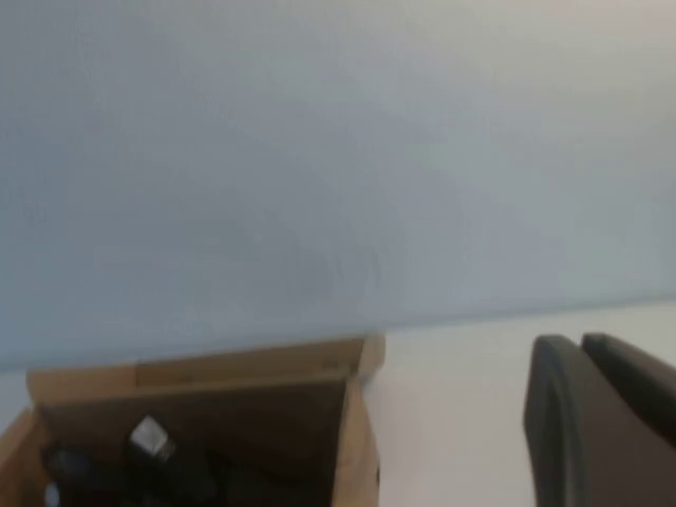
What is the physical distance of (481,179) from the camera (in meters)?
0.772

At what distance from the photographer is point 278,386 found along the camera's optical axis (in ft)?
1.890

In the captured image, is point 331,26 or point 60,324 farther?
point 60,324

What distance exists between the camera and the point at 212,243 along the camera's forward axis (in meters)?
0.833

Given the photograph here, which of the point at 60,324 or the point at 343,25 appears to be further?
the point at 60,324

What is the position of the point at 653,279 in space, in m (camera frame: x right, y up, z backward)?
(0.410, -0.024, -0.812)

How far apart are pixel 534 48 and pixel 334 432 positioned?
466mm

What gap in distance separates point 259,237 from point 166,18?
0.914 feet

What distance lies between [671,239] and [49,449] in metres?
0.728

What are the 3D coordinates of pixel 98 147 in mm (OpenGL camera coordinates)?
(-282, 139, -785)

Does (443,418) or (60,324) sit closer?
(443,418)

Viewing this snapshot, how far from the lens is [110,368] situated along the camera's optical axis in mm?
746

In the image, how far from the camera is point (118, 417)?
1.996 ft

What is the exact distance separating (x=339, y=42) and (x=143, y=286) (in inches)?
16.53

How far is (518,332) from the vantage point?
80.2 centimetres

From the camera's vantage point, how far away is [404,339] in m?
0.835

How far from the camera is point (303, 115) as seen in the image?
29.38 inches

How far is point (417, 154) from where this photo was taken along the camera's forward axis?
76.4 cm

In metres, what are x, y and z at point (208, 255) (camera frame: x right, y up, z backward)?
(-0.160, 0.007, -0.842)

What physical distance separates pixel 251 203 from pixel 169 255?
13.9cm

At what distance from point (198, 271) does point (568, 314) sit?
19.26 inches
